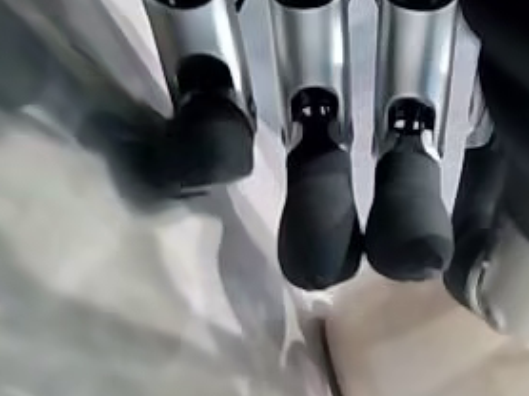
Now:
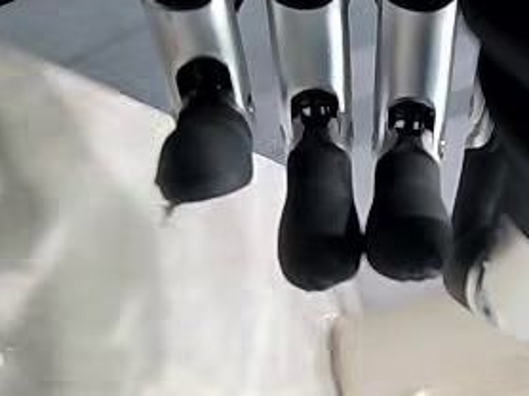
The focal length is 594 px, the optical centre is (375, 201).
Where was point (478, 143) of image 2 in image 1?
on the gripper
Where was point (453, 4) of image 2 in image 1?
on the gripper
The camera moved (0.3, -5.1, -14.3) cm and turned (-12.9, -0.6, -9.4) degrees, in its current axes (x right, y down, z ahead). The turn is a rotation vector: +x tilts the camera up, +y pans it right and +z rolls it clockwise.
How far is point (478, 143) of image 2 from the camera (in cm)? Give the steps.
Same point in image 1: it moves with the camera, so can't triangulate
Estimated depth ≈ 12.0 cm
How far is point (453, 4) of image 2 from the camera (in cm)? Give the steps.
Same point in image 1: it moves with the camera, so can't triangulate
Estimated depth ≈ 12.6 cm
